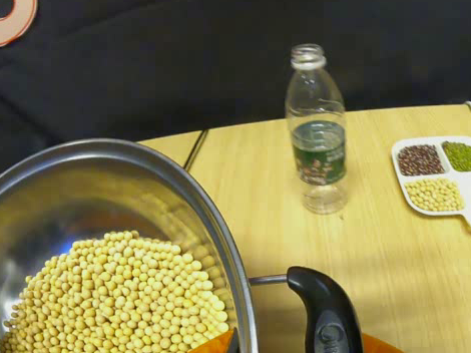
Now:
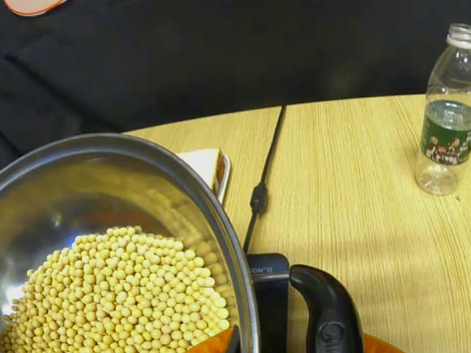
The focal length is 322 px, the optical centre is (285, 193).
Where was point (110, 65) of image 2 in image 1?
[63, 92]
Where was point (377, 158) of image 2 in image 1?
[273, 177]
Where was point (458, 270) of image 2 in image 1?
hidden
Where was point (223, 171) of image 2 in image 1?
hidden
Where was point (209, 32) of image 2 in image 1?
[140, 61]
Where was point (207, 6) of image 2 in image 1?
[136, 38]
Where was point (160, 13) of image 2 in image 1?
[99, 45]
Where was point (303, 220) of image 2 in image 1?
hidden
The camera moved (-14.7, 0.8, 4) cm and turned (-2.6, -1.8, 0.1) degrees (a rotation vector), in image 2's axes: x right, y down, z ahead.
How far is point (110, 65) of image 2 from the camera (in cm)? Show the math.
Match in image 1: (63, 92)
Lens distortion: too large to triangulate
Depth by eye ~ 59.1 cm
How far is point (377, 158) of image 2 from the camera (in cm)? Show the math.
Match in image 1: (273, 177)
Lens distortion: too large to triangulate
Depth by eye ~ 49.1 cm
